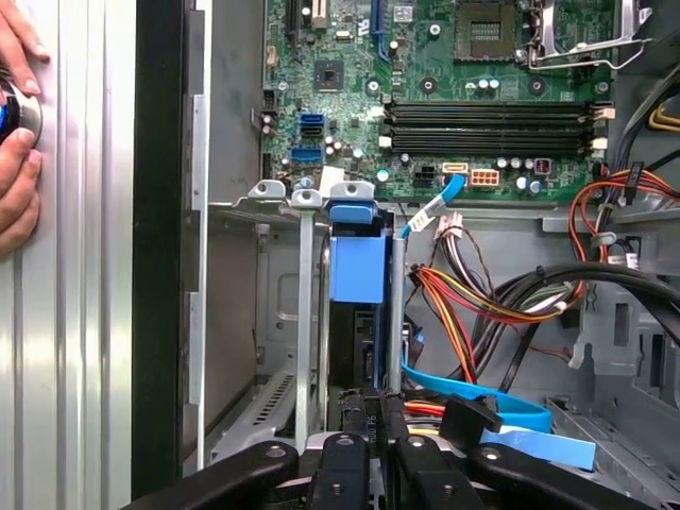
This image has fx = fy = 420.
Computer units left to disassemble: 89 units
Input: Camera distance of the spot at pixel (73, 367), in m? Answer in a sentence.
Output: The z-distance from the camera to the spot at pixel (73, 367) is 0.353 metres.
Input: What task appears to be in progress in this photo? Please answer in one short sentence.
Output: A gripper appears to be working on the internal parts of an open desktop computer.
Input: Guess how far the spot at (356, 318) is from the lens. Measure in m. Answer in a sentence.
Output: The camera depth at the spot at (356, 318) is 0.174 metres.
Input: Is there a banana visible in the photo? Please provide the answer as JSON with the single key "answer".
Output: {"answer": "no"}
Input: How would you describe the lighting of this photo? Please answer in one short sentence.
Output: The scene is brightly and fairly evenly lit.
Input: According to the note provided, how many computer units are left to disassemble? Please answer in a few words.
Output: 89 units
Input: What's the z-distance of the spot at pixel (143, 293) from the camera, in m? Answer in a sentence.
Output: In camera coordinates, the spot at pixel (143, 293) has a depth of 0.161 metres.
